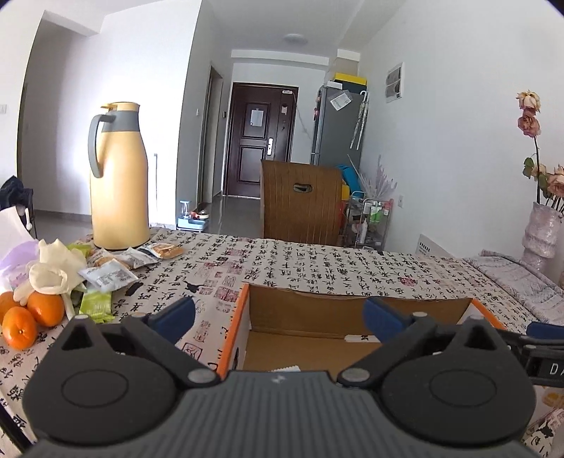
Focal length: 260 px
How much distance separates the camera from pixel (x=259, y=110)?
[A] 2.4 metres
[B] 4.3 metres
B
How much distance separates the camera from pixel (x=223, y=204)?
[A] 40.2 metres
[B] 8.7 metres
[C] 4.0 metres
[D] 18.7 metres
C
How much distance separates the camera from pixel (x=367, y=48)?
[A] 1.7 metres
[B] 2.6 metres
B
